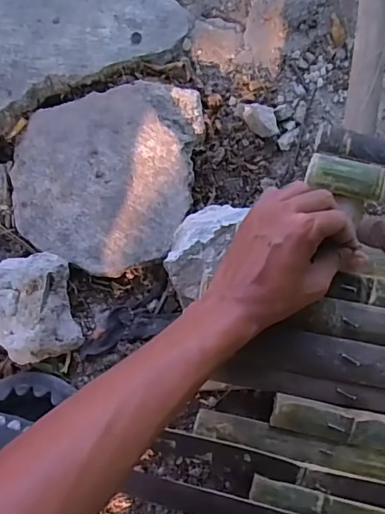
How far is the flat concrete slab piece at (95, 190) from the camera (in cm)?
50.4
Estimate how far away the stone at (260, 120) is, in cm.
52.8
